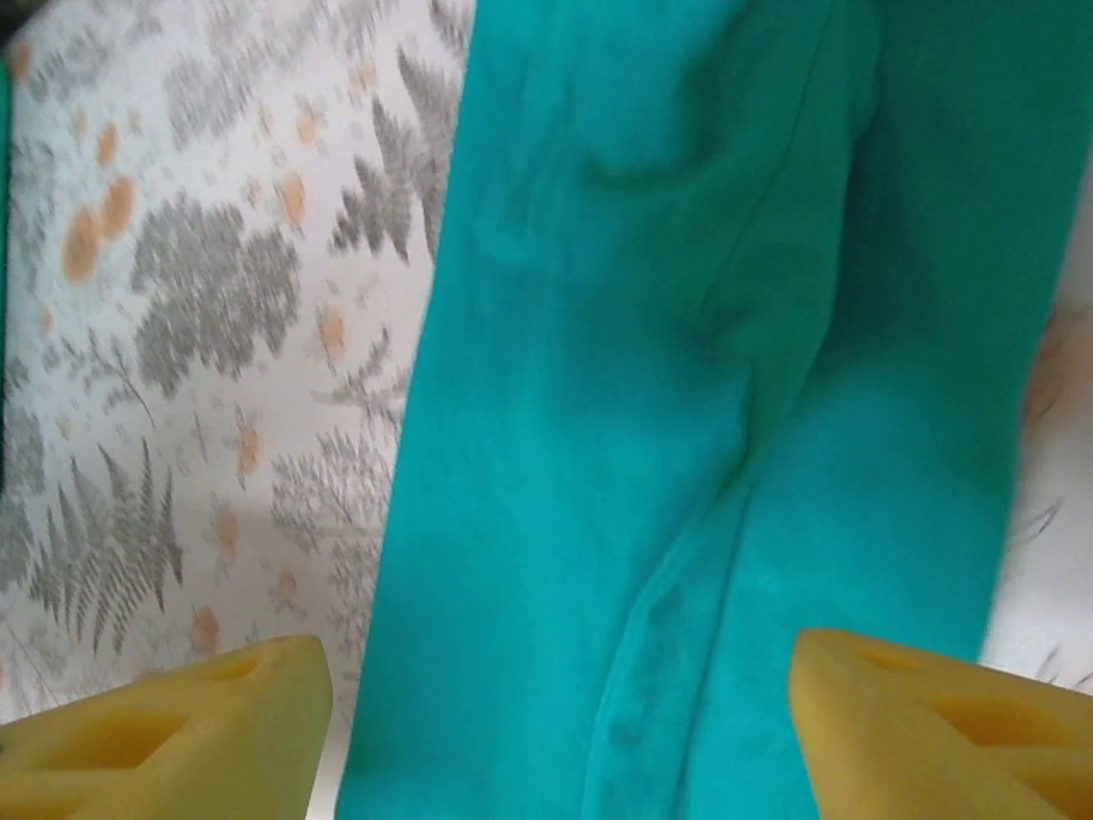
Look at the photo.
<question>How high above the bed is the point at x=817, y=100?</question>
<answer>It's 0.015 meters up.</answer>
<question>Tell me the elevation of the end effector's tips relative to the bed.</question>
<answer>The drop is 0.072 meters.</answer>
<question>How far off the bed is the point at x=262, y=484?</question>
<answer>Its height is 0.000 meters.</answer>
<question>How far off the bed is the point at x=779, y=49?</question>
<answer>It's 0.017 meters up.</answer>
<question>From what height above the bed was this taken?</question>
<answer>The camera is at 0.152 meters.</answer>
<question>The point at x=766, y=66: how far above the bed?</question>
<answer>It's 0.017 meters up.</answer>
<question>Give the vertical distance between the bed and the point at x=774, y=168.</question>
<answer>Its height is 0.016 meters.</answer>
